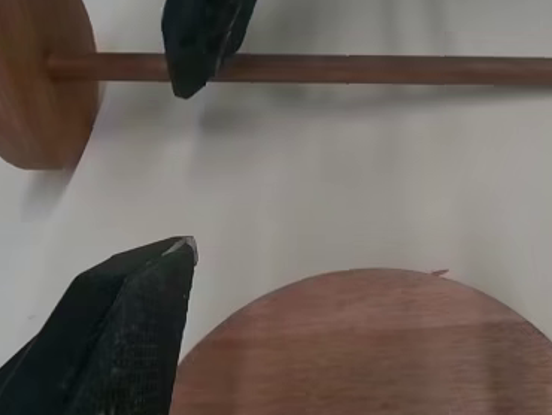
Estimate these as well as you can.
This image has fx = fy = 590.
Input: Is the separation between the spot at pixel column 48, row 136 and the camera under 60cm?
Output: yes
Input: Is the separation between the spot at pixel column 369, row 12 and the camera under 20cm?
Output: no
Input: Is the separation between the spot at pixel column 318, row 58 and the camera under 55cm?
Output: yes
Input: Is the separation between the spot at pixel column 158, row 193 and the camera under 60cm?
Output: yes
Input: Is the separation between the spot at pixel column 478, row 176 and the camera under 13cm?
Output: no
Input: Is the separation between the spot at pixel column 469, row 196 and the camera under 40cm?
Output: yes
